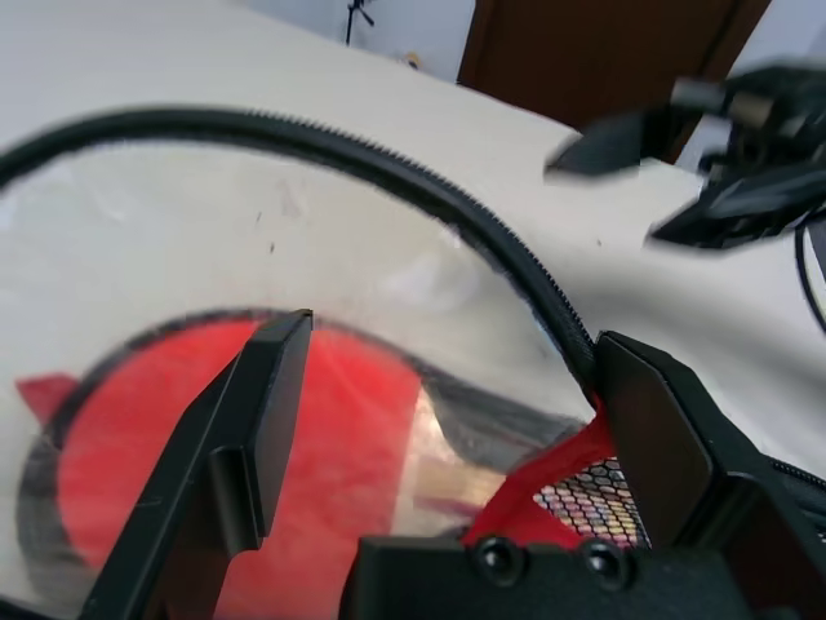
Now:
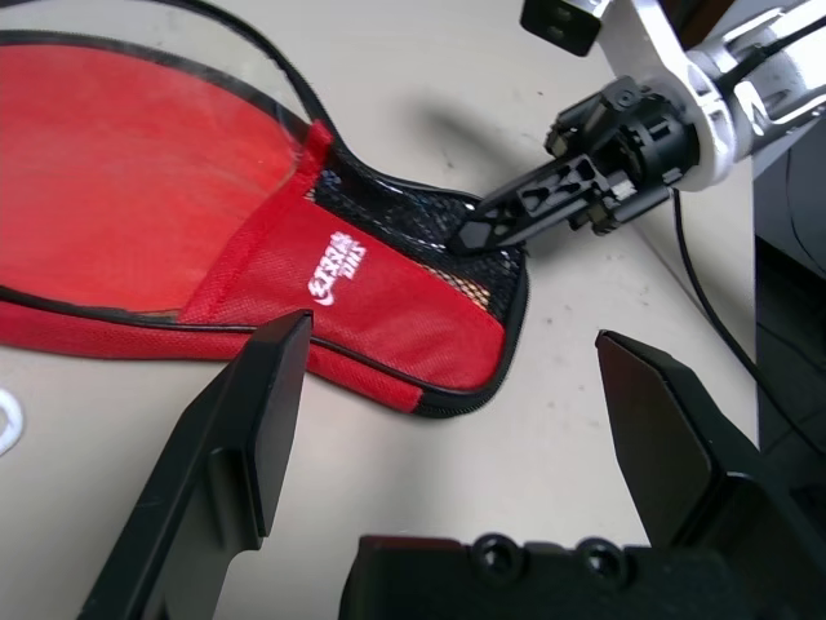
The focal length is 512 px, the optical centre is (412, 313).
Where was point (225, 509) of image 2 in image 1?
on the gripper
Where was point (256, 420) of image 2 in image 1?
on the gripper
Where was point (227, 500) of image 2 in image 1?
on the gripper
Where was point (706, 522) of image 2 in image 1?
on the gripper
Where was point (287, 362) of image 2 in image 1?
on the gripper
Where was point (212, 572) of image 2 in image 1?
on the gripper
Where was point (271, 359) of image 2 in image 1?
on the gripper
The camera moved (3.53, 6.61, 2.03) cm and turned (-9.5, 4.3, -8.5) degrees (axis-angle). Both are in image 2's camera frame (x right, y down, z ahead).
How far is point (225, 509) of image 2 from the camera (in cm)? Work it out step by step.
In image 1: it moves with the camera, so can't triangulate
Depth by eye ≈ 8.1 cm
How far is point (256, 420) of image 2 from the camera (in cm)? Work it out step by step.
In image 1: it moves with the camera, so can't triangulate
Depth by eye ≈ 8.3 cm
